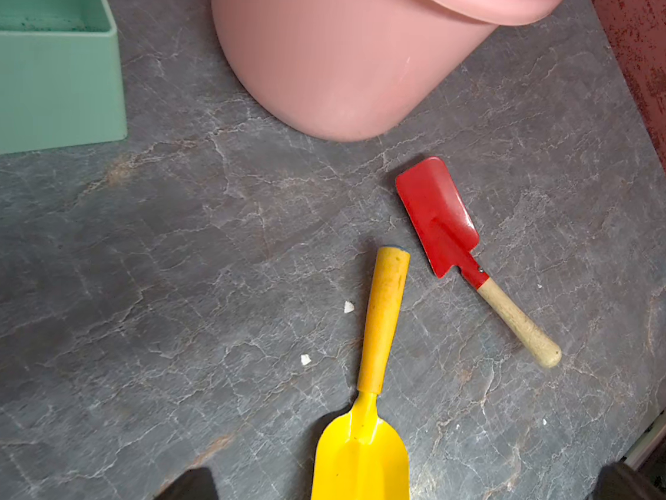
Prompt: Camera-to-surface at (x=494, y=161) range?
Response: Approximately 0.411 meters

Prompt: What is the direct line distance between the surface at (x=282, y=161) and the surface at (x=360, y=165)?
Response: Approximately 0.067 meters

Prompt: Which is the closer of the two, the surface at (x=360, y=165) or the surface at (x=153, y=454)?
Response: The surface at (x=153, y=454)

